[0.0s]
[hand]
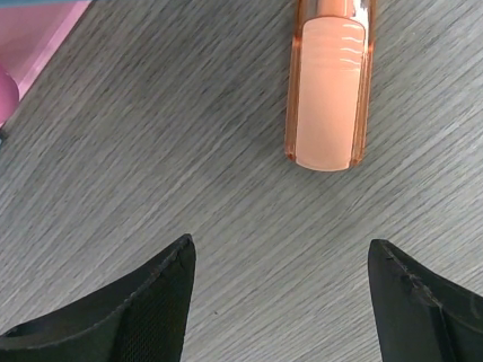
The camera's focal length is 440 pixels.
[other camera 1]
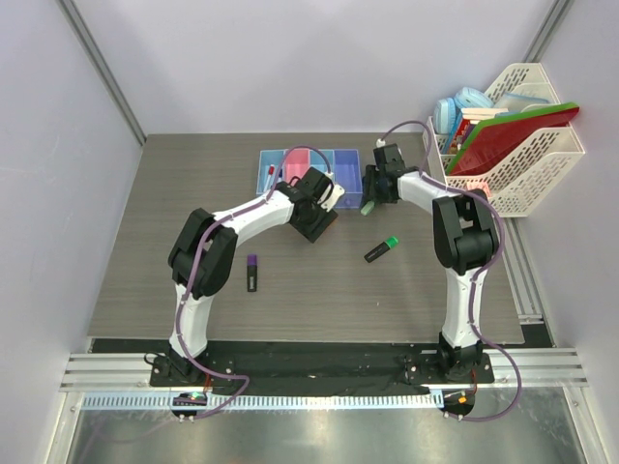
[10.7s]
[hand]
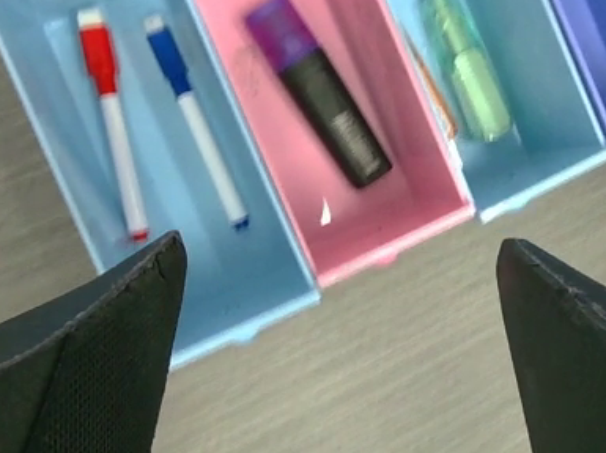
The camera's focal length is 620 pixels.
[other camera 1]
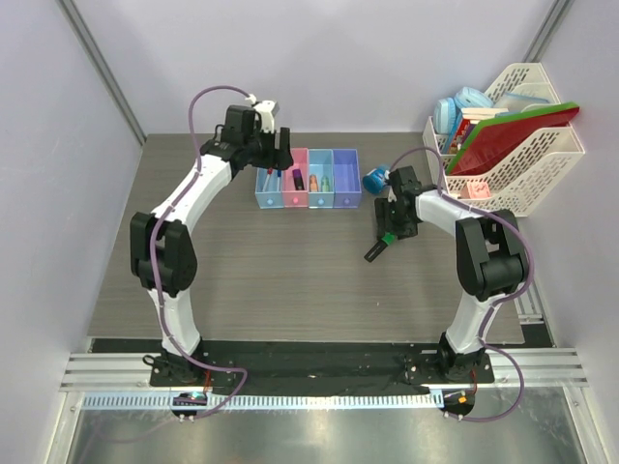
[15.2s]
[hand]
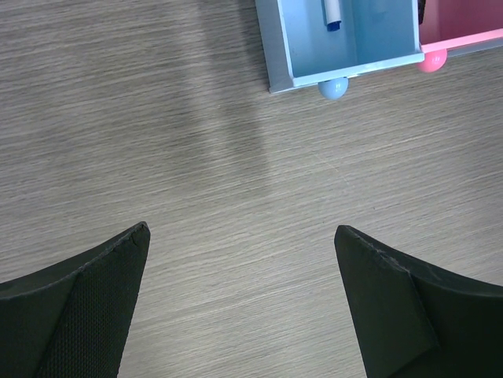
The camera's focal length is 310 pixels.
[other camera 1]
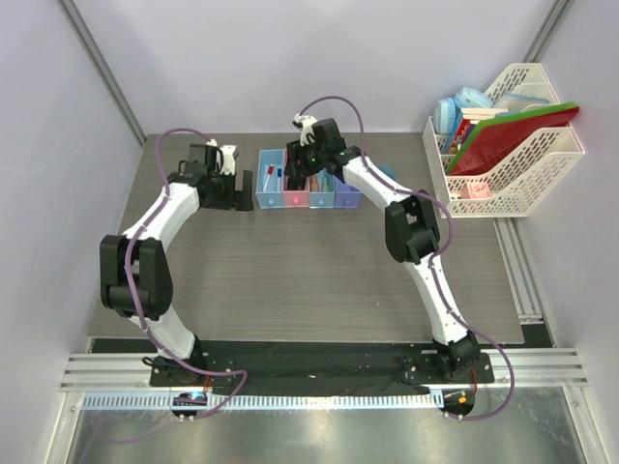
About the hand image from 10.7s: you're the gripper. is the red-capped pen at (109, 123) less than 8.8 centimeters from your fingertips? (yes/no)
No
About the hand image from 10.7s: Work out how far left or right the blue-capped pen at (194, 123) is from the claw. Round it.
Left: 8 centimeters
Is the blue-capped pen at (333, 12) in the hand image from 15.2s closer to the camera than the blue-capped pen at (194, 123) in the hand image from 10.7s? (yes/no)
Yes
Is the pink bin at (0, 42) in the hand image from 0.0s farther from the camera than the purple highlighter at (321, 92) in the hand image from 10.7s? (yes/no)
No
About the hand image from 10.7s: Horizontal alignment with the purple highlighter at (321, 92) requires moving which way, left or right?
Left
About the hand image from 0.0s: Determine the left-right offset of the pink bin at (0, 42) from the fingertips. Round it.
Left: 8 centimeters
